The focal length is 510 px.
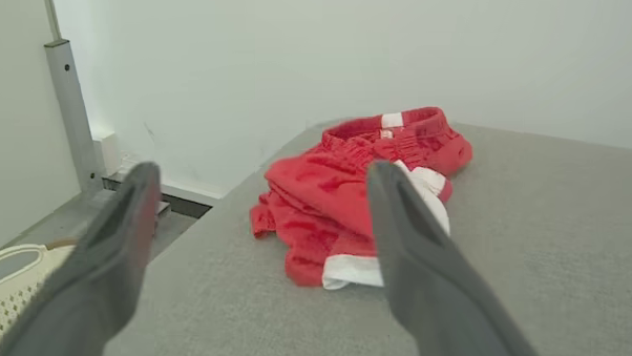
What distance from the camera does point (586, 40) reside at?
0.621 meters

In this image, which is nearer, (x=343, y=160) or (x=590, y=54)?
(x=343, y=160)

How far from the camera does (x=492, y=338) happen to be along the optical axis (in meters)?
0.072

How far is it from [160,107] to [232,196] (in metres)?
0.515

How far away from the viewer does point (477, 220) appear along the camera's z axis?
1.276 feet

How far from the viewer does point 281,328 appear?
30.9 centimetres

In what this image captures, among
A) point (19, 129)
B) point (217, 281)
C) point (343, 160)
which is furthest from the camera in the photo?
point (19, 129)

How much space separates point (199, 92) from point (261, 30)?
17.0 cm

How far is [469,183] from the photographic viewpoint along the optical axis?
17.20 inches

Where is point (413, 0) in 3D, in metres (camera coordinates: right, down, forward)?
(0.125, -0.233, 0.674)

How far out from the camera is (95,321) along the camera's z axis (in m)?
0.074

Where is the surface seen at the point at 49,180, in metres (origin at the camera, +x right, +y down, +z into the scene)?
(-0.489, 0.003, 0.882)

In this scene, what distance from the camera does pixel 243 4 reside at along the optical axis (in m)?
0.767

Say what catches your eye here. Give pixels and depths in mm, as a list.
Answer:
- garment [335, 206]: 337 mm

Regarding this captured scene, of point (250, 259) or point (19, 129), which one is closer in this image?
point (250, 259)

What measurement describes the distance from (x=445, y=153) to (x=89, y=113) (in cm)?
76.9

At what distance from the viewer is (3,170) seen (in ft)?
2.588

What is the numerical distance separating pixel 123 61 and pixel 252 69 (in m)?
0.276
